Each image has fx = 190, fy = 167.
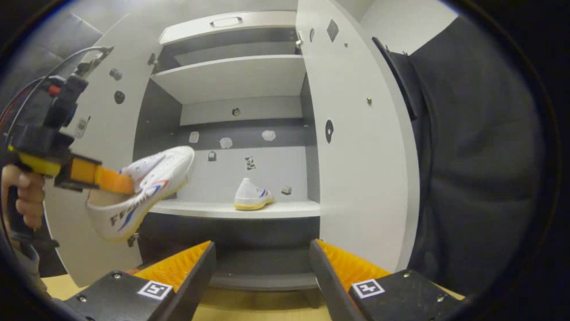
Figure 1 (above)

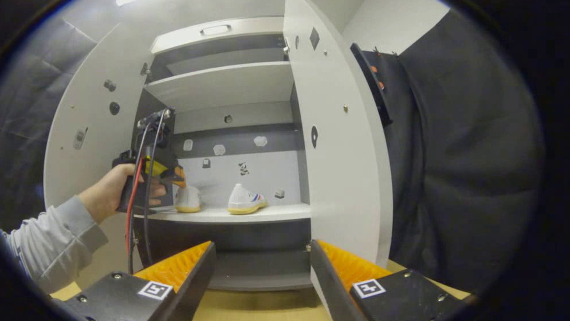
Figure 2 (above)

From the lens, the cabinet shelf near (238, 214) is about 0.383 metres away.
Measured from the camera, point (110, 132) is 0.290 metres away.
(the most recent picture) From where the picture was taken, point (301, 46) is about 0.314 metres away.
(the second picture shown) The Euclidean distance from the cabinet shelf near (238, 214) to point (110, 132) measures 0.395 metres.
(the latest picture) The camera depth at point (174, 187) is 0.643 metres.
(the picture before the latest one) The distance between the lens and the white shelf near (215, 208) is 0.393 metres.
